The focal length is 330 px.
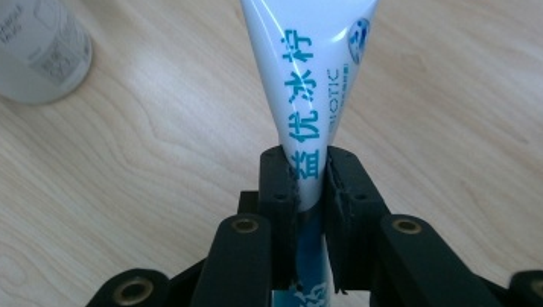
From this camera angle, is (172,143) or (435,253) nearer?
(435,253)

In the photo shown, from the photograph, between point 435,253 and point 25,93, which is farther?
point 25,93

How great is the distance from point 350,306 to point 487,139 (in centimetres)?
15.5

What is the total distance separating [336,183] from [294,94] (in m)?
0.025

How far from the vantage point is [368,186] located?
0.265 feet

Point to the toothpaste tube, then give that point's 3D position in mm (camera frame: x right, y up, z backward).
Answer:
(312, 67), at (10, 20, -77)

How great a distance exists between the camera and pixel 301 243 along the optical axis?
0.307 ft

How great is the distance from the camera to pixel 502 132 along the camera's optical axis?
24.0 cm

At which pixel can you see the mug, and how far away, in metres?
[19, 38], 0.164 metres

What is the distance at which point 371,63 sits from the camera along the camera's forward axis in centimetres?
24.5

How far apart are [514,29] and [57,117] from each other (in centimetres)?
34.9

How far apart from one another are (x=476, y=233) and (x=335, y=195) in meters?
0.194

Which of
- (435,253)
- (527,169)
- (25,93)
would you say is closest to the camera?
(435,253)

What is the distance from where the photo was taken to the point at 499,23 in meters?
0.258

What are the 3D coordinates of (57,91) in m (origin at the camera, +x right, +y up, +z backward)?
(-0.139, 0.040, -0.214)

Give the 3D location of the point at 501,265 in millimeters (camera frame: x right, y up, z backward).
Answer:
(156, -76, -220)

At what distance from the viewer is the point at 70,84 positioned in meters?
0.218

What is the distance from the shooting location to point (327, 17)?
0.240 ft

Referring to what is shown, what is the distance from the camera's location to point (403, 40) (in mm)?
251
